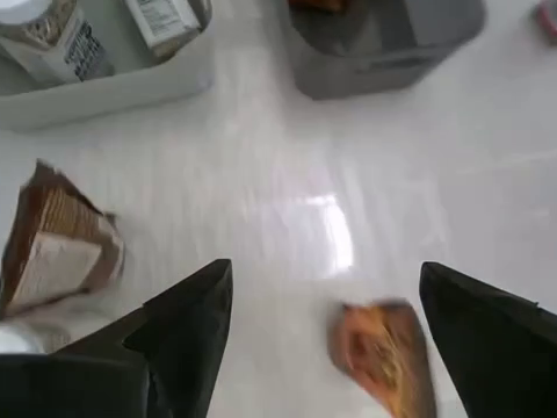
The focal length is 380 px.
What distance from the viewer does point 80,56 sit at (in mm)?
282

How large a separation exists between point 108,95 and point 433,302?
0.284 metres

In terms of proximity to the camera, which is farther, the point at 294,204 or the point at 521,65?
the point at 521,65

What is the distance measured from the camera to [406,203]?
1.064 feet

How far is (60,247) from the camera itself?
0.211 meters

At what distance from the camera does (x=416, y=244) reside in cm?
31.8

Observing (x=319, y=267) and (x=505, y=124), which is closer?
(x=319, y=267)

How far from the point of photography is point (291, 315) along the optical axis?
300 mm

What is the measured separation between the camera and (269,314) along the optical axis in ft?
0.981

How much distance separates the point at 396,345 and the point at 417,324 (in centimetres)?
3.2

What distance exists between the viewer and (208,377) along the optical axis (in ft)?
0.279

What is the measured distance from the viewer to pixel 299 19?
0.344m

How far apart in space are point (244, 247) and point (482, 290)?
238 millimetres

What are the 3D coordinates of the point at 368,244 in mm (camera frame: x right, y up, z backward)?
(76, -30, -315)

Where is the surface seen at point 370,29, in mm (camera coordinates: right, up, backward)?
(87, 168, -348)

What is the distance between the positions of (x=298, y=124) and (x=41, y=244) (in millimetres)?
214

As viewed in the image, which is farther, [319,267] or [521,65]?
[521,65]

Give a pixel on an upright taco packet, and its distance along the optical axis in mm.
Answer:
[58,251], 210 mm
